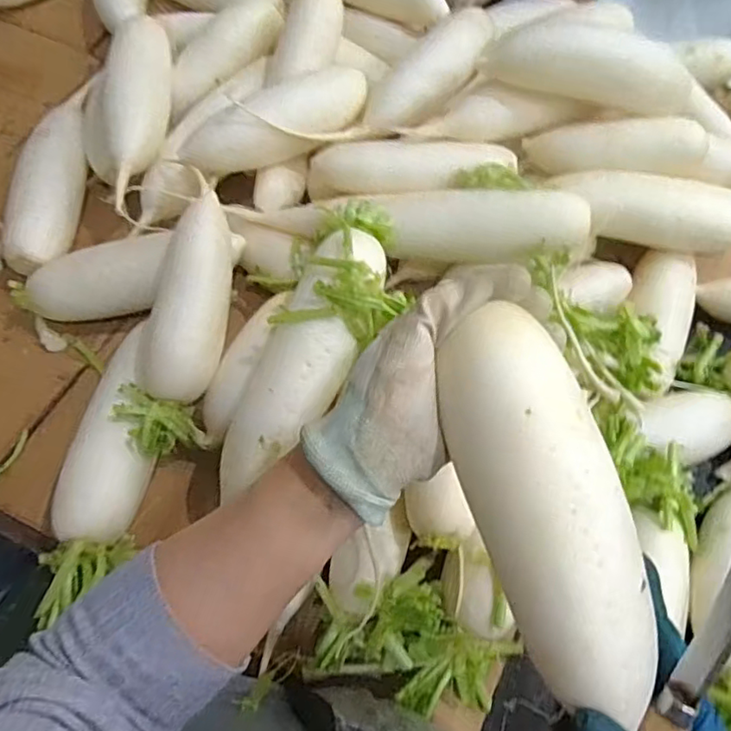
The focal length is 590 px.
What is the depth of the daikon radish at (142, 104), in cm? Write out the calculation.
Edge pixels: (127, 19), (127, 216)
True size ≈ 21.2 cm
Apparent size = 216 − 19 = 197 px
Distance = focal length × true size ÷ apparent size = 590 × 21.2 ÷ 197 = 63.5 cm
